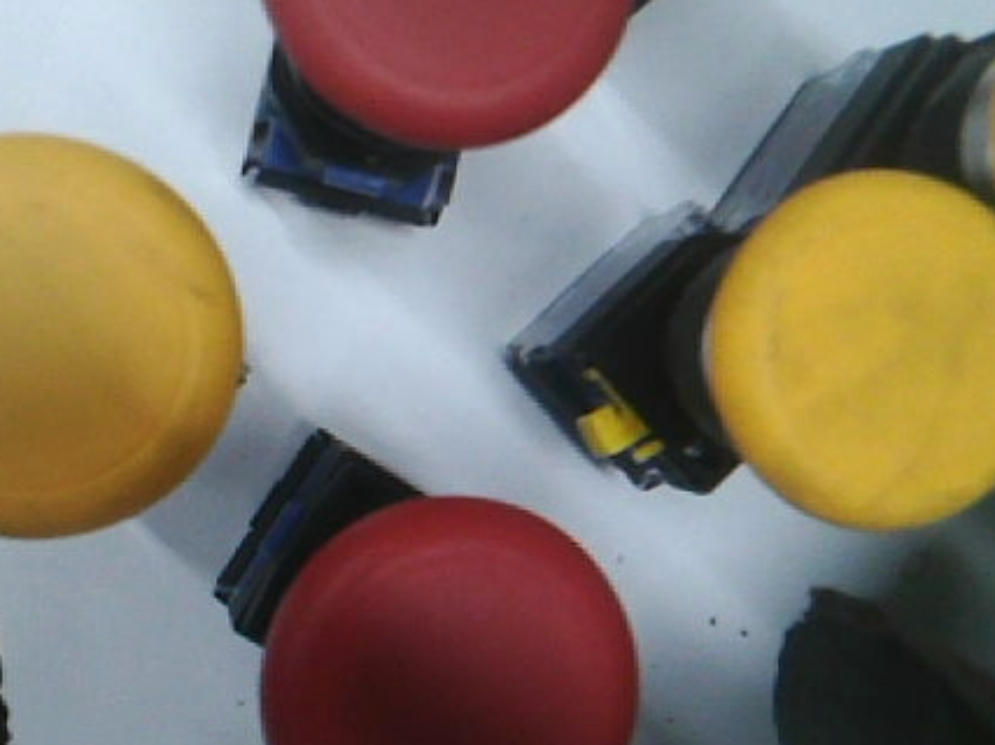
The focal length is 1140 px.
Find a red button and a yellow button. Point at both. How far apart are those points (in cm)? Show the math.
Red button: at (448, 26), depth ≈ 11.0 cm
Yellow button: at (33, 334), depth ≈ 10.5 cm
Difference in the image plane ≈ 4.8 cm
Depth difference = 11.0 - 10.5 = 0.5 cm
Straight-line distance = √(difference in the image plane² + depth difference²) = √(4.8² + 0.5²) = 4.8 cm
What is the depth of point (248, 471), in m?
0.182
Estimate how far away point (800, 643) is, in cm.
10.6
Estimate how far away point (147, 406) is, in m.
0.107
